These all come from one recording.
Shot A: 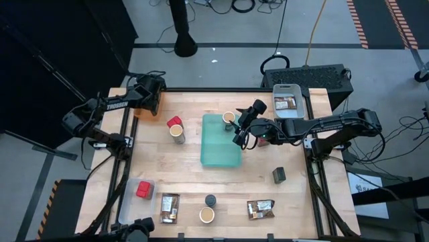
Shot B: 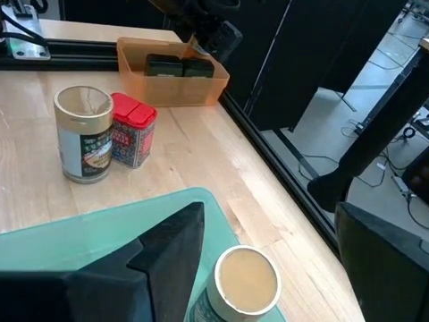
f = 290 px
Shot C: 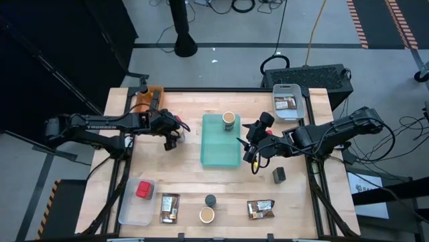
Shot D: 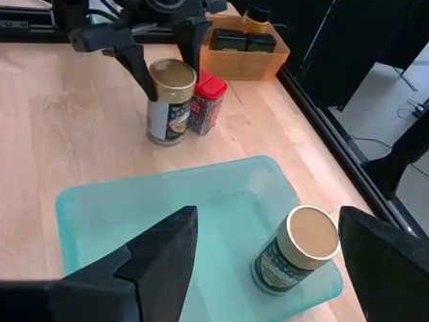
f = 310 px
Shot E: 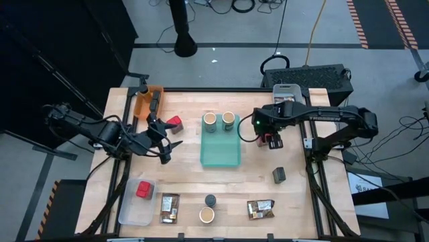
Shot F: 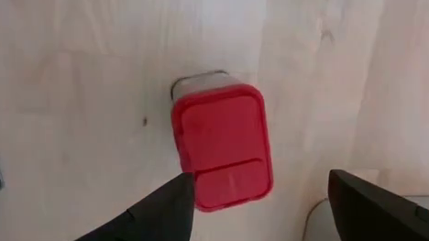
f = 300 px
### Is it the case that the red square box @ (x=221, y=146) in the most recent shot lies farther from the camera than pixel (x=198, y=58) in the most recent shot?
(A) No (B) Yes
(A)

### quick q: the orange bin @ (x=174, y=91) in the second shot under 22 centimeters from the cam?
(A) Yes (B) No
(B)

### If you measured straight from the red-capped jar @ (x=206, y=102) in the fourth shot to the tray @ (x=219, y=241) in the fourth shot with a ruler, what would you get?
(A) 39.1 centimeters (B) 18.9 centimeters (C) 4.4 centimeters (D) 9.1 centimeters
(B)

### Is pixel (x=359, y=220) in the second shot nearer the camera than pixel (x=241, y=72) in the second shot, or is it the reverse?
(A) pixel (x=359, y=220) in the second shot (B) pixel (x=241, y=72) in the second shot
(A)

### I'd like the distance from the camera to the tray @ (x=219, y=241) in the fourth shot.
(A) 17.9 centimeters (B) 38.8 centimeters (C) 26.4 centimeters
(B)

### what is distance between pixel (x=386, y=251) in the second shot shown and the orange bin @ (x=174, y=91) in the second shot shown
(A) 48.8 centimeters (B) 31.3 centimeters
(A)

